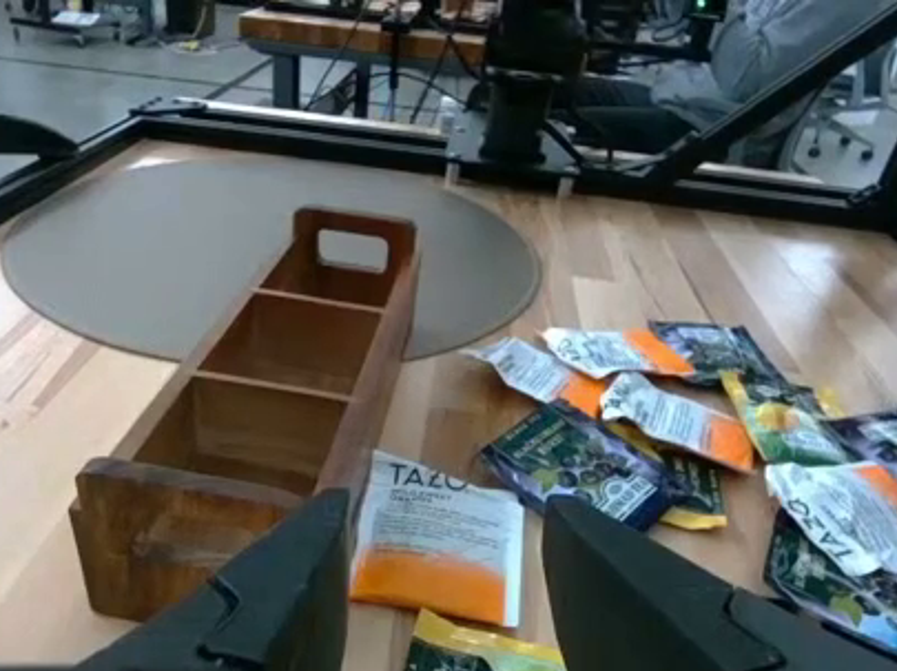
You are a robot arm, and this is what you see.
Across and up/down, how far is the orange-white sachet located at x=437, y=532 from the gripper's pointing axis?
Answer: It's 6 millimeters right and 98 millimeters down.
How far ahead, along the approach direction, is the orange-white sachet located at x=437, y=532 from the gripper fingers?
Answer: That'd be 169 millimeters.
